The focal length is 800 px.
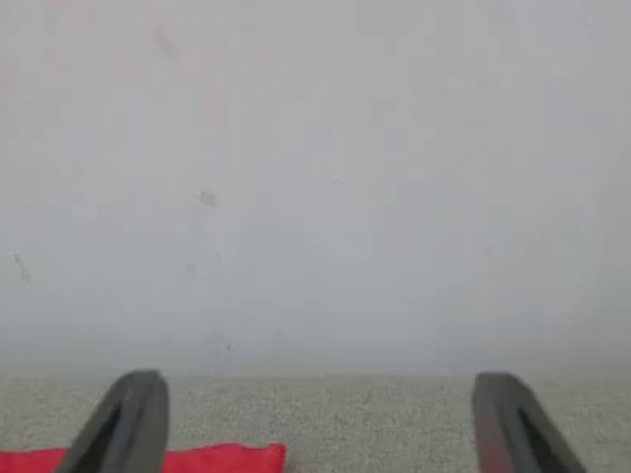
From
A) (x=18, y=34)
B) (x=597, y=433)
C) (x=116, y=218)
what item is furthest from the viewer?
(x=116, y=218)

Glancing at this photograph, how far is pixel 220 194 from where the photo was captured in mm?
438

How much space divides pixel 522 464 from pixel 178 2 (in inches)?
13.12

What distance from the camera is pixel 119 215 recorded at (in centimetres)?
45.4

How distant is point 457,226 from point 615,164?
0.085 meters

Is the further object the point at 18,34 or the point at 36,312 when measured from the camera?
the point at 36,312

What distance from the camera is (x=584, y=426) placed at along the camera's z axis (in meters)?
0.344

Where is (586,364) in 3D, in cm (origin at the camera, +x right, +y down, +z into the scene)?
(16.3, 7.8, 47.9)

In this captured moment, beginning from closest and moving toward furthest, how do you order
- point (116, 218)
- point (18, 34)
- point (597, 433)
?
point (597, 433) < point (18, 34) < point (116, 218)

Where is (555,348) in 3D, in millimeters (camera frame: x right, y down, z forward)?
(143, 67, 475)

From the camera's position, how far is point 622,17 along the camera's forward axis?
364 mm

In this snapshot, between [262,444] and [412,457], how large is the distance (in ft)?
0.212

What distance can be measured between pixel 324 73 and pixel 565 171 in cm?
13.1

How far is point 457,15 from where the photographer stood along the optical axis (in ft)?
1.219

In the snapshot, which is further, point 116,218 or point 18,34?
point 116,218

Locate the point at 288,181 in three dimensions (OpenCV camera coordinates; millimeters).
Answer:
(-15, -29, 430)

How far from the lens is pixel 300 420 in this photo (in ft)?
1.167

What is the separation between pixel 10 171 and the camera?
44.5 centimetres

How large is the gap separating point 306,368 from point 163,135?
0.566ft

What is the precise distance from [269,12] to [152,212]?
134 millimetres

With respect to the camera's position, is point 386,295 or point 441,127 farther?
point 386,295

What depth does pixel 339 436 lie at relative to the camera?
1.130ft

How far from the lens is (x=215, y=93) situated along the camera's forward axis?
40.6cm
